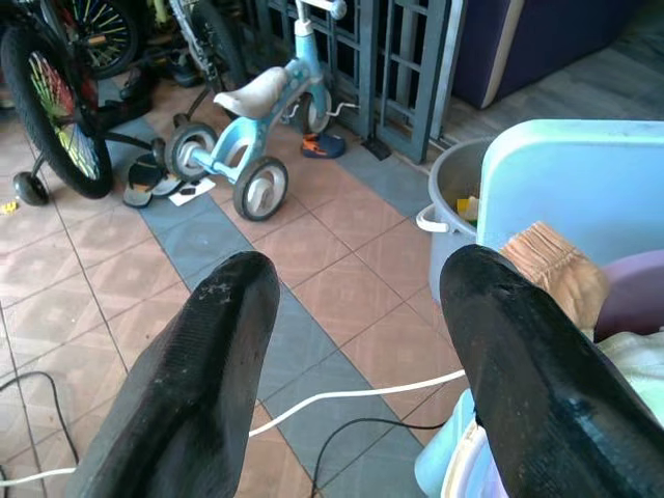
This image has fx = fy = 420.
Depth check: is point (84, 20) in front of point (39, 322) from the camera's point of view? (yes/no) no
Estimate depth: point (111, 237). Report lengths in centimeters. The camera is 112 centimeters from point (111, 237).
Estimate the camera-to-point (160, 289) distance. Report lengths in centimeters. Somewhere near 101 centimeters.
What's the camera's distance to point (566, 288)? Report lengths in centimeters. That's 25 centimeters.
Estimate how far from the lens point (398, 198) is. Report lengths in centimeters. Maybe 117 centimeters.
